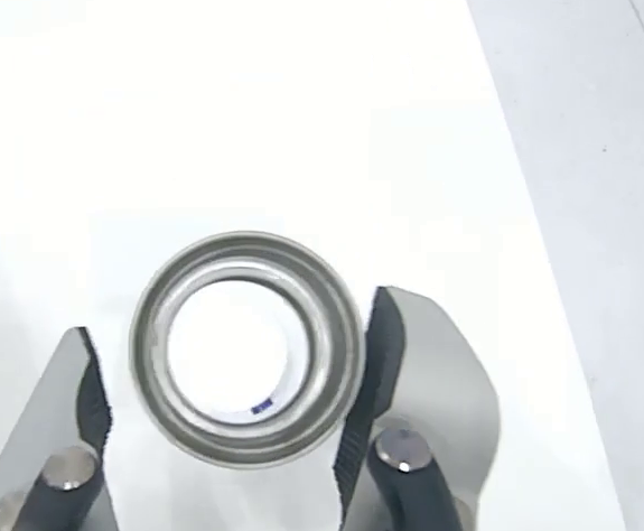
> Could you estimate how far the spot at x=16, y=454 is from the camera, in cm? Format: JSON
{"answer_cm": 8.3}
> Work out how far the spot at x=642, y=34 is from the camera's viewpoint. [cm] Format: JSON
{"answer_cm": 78.5}
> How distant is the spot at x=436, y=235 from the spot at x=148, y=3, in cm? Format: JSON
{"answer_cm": 13.8}
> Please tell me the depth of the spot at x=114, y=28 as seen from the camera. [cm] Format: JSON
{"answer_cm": 20.1}
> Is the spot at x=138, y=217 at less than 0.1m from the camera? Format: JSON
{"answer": false}
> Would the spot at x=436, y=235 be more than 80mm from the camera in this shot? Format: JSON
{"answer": true}
